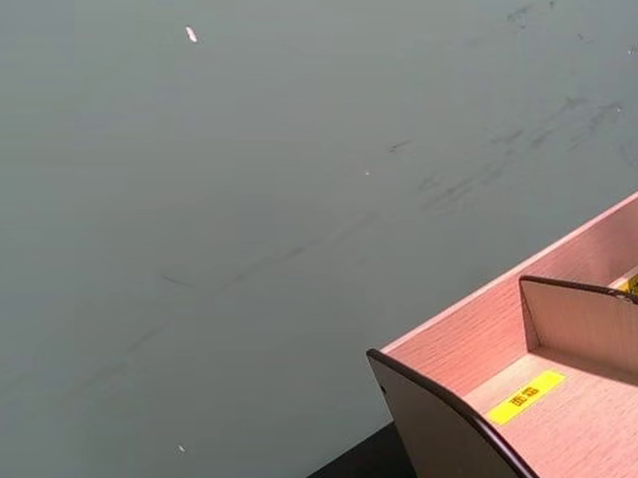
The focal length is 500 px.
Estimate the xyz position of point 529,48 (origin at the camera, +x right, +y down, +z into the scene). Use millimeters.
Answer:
(183, -166, 433)

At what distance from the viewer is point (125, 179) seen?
34.2 centimetres

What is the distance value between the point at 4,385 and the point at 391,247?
306mm

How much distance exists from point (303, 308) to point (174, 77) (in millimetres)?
199

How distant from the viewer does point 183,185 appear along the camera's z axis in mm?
356

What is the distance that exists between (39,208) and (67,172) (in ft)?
0.097

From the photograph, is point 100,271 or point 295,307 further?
point 295,307

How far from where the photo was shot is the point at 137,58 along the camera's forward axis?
1.090ft

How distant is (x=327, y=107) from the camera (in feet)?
1.253

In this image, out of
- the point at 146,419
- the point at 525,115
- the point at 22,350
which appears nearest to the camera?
the point at 22,350

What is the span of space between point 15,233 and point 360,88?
267 millimetres

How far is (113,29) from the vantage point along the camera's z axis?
0.325m

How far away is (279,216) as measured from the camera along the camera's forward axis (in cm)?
38.4

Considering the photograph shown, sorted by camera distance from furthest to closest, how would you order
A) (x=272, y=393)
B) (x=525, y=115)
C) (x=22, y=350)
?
1. (x=525, y=115)
2. (x=272, y=393)
3. (x=22, y=350)

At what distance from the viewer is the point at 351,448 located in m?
0.435

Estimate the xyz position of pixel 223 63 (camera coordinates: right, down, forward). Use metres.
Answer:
(-0.068, -0.124, 0.351)

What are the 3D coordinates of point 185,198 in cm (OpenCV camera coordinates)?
(-9.6, -2.9, 35.8)

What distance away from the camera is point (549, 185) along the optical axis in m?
0.465

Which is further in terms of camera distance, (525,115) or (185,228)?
(525,115)

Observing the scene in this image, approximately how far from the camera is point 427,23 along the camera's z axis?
398mm

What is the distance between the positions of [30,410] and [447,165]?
0.373m

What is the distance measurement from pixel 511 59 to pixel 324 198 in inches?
8.13
